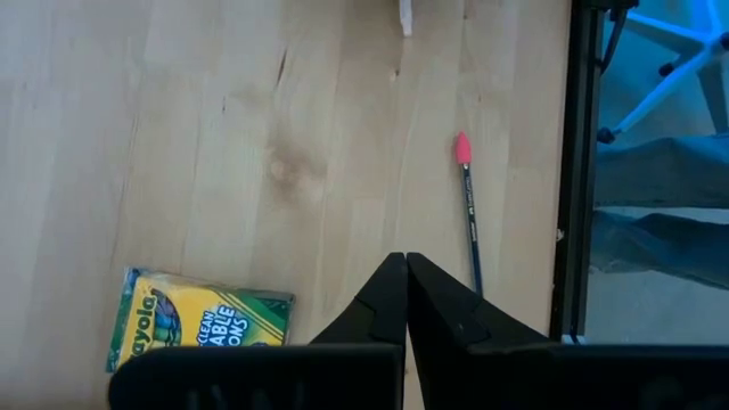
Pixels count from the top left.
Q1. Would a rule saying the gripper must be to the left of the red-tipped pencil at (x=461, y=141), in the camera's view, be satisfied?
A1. yes

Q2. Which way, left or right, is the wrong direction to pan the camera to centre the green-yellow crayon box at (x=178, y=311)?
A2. right

